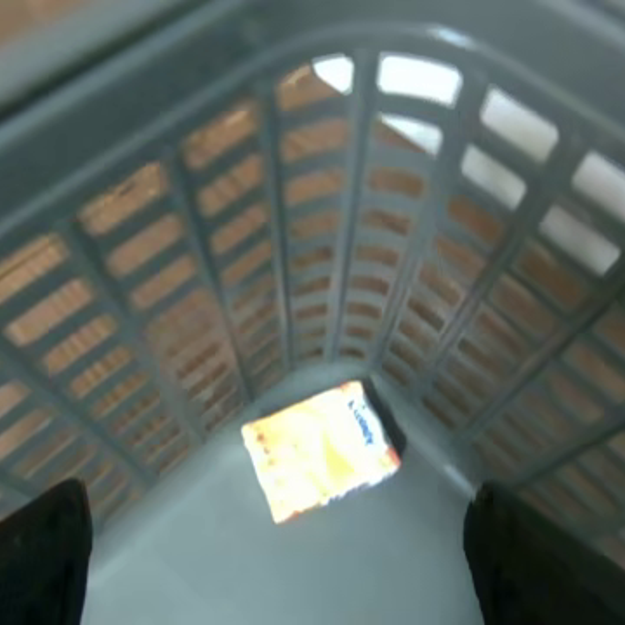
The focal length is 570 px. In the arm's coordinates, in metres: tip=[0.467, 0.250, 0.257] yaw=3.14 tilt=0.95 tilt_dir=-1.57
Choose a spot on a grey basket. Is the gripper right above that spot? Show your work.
Grey basket: pixel (188, 226)
Spot straight below the gripper: (274, 583)
Error right in the image ≈ -0.029 m
Error up in the image ≈ 0.103 m
Image right, in the arm's axes = (cos(yaw), sin(yaw)) = (cos(3.14), sin(3.14)) = (-1.000, 0.002)
Image up, in the arm's axes = (-sin(yaw), cos(yaw)) = (-0.002, -1.000)
Move = error right × image right + error up × image up = -0.029 × (-1.000, 0.002) + 0.103 × (-0.002, -1.000) = (0.029, -0.103) m
Target = tip + move = (0.467, 0.250) + (0.029, -0.103) = (0.496, 0.147) m
Length of the move = √(0.029² + (-0.103)²) = 0.107 m
Lined up (within 0.02 m)? 0.107 ≥ 0.02, so no
